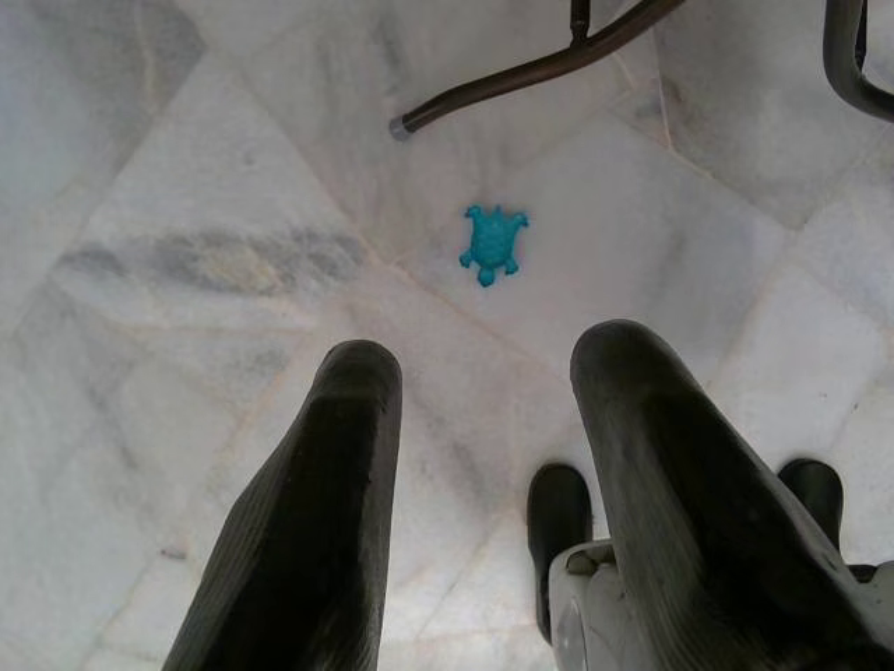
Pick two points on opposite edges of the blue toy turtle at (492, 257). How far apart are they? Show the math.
Real size ≈ 9.2 cm
Opposite edges: (489, 286), (498, 205)
Size in the image = √((498 - 489)² + (286 - 205)²) = 81 px
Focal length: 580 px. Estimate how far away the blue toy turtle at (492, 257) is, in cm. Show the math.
Depth = focal length · real size / size in the image = 580 · 9.2 / 81 = 65.9 cm
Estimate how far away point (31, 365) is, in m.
0.70
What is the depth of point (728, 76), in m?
0.65
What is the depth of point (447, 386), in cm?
65.5
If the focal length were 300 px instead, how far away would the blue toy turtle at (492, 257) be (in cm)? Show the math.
Depth = focal length · real size / size in the image = 300 · 9.2 / 81 = 34.1 cm
